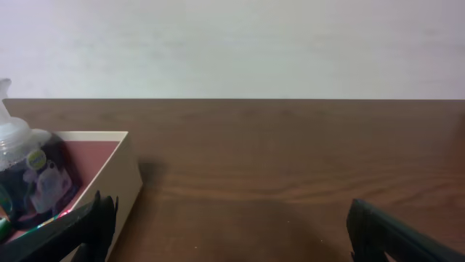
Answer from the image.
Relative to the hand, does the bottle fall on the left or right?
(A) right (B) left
B

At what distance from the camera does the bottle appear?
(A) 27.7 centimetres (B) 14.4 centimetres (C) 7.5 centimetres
A

